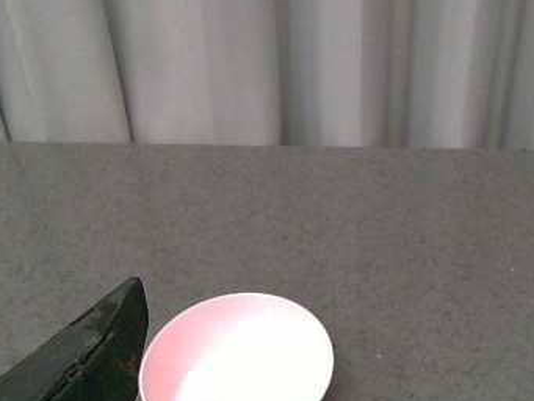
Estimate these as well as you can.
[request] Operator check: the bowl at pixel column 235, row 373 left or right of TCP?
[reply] left
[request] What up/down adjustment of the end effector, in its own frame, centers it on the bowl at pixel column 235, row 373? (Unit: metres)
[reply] 0.286 m down
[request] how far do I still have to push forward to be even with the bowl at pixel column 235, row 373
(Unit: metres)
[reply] approx. 0.227 m
